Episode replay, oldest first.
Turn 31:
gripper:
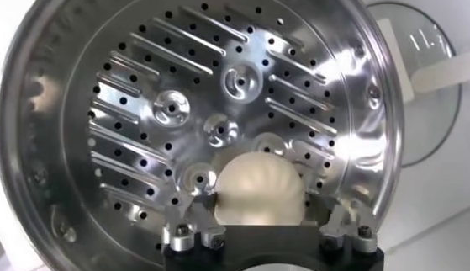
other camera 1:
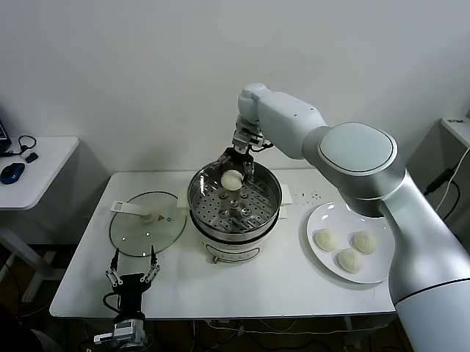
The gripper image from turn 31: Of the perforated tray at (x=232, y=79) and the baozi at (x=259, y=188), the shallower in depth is the baozi.
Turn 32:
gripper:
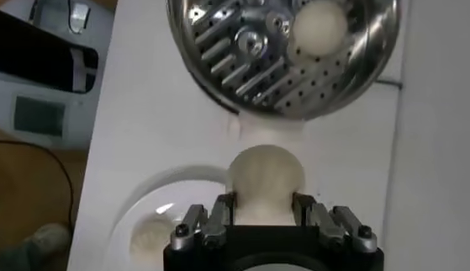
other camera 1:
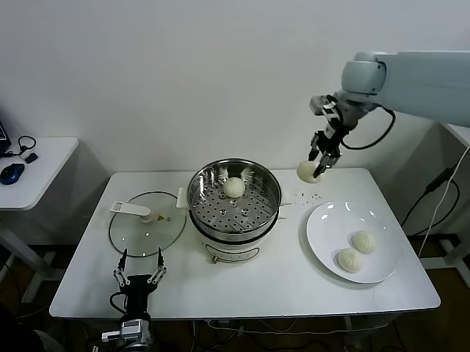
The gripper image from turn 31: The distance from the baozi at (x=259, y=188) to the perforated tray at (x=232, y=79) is 11.2 cm.
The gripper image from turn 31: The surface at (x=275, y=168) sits 22.9 cm from the camera.
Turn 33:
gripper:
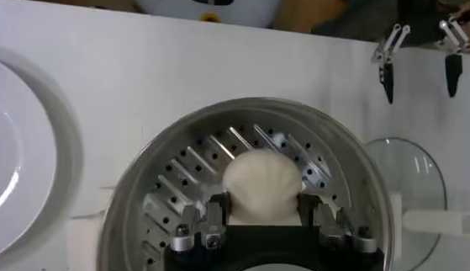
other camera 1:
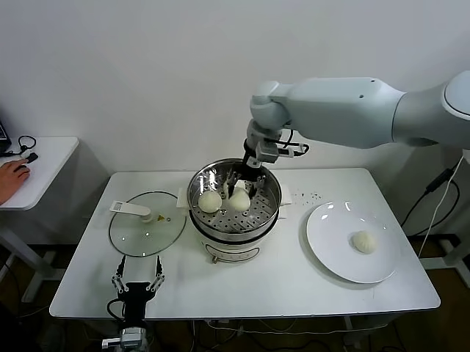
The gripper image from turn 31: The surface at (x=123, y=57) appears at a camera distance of 25.7 cm.
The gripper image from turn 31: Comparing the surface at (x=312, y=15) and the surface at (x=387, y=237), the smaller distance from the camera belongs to the surface at (x=312, y=15).
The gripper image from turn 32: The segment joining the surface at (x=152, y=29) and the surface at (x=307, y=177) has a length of 42.3 cm.
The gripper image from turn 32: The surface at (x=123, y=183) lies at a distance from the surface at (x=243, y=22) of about 36.3 cm.
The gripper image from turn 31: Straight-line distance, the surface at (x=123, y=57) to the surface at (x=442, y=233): 58.5 cm.
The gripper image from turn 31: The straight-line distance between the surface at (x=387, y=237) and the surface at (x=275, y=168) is 36.9 cm.
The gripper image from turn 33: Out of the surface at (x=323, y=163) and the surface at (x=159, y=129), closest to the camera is the surface at (x=323, y=163).
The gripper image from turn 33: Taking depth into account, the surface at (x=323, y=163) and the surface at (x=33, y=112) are 41.0 cm apart.
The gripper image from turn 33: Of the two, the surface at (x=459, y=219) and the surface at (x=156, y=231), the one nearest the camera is the surface at (x=156, y=231).
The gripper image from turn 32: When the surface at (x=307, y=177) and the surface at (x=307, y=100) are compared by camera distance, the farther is the surface at (x=307, y=177).
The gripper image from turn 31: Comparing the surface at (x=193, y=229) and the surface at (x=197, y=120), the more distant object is the surface at (x=197, y=120).
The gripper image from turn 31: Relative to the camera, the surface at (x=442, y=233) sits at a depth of 47.7 cm.
